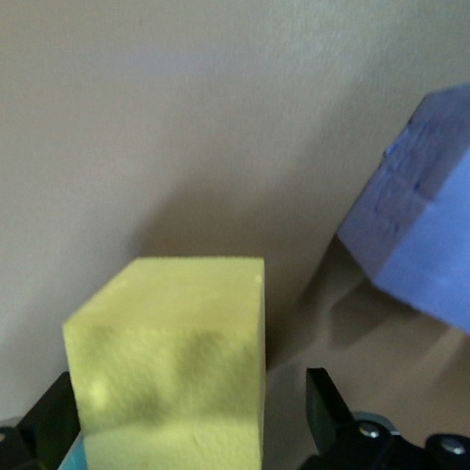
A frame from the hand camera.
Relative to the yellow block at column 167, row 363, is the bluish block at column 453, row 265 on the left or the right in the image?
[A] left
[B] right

B

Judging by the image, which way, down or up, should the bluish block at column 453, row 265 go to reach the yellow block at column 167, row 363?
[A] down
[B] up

A

